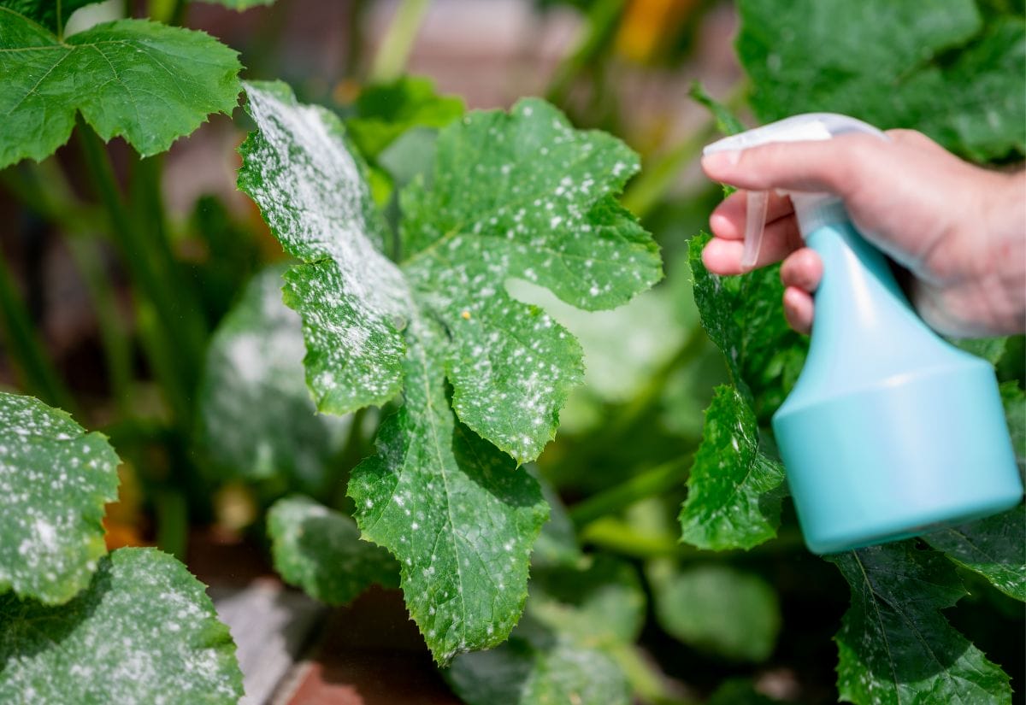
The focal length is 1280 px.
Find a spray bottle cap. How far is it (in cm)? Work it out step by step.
Pixel: (802, 201)
Endpoints: (740, 264), (825, 113)
Size in the image = √((825 − 740)² + (264 − 113)²) = 173 px
True size ≈ 6.8 cm
Depth = focal length × true size ÷ size in the image = 1280 × 6.8 ÷ 173 = 50.3 cm
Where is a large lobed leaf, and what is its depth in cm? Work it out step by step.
Pixel: (448, 330)
Endpoints: (445, 129), (473, 646)
Size in the image = √((473 − 445)² + (646 − 129)²) = 518 px
True size ≈ 23.0 cm
Depth = focal length × true size ÷ size in the image = 1280 × 23.0 ÷ 518 = 56.8 cm
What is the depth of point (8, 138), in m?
0.510
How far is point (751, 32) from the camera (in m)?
0.702
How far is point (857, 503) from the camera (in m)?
0.462
